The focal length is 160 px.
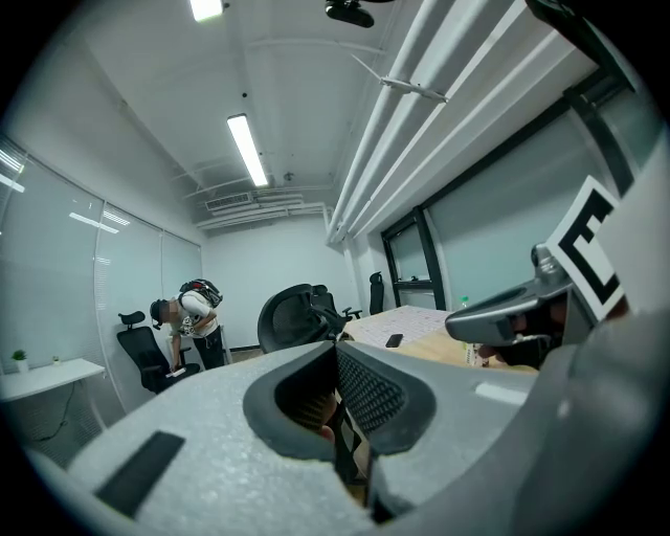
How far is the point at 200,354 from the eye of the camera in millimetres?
1430

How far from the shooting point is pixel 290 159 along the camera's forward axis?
100.33 inches

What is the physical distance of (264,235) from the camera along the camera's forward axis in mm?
3368

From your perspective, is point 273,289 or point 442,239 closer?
point 442,239

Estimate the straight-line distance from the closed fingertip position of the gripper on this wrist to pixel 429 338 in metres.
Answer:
0.938

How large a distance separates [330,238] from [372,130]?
7.990ft

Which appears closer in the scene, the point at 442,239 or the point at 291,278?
the point at 442,239

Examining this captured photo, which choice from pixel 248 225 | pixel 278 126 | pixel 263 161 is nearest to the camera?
pixel 278 126

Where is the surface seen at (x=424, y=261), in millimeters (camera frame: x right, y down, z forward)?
(1143, -43, 1847)

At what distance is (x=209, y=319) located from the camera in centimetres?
149.2

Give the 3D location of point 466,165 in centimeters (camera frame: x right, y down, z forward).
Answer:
(108.7, -81.5, 94.7)

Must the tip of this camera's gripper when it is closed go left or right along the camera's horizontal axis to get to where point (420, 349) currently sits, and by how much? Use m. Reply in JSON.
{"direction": "right", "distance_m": 0.439}

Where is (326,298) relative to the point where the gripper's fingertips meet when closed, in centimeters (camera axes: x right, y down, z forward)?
(-14.7, 52.0, 248.1)

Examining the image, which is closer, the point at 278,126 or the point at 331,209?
the point at 278,126

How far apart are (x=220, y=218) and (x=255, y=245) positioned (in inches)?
38.10

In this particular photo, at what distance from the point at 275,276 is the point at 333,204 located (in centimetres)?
205.9

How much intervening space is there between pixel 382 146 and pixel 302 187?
8.218ft

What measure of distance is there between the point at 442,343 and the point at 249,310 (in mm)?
3469

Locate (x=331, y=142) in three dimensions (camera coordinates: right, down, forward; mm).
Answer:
(-53, -2092, 2318)

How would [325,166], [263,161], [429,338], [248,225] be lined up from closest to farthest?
[429,338] < [263,161] < [325,166] < [248,225]

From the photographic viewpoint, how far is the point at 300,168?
9.227 ft

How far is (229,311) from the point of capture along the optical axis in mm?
3030

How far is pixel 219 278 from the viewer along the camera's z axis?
10.088 feet

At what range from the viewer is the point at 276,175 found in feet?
9.245

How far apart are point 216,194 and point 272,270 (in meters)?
2.152

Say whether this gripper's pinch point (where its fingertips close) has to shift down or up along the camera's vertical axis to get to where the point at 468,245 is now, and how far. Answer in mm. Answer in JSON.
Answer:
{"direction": "up", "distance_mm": 234}

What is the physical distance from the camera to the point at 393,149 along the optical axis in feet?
3.380
